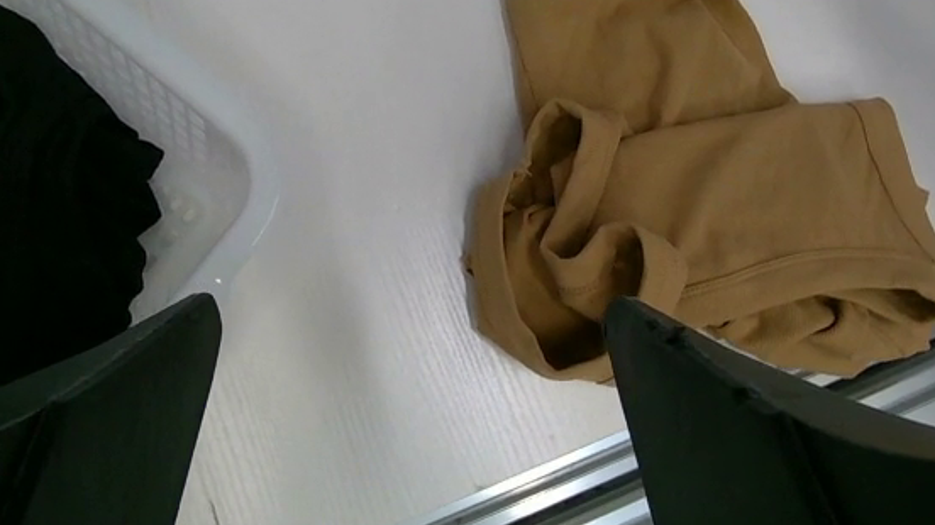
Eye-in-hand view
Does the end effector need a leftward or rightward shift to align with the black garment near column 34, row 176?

left

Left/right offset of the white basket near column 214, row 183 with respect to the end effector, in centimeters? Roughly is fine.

left 10 cm

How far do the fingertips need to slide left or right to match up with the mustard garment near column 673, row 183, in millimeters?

right 135 mm

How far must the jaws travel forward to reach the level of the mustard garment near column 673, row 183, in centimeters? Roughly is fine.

17 cm

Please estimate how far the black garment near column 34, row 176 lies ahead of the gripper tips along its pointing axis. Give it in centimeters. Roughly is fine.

11 cm

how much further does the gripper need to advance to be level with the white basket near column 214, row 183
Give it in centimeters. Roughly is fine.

15 cm

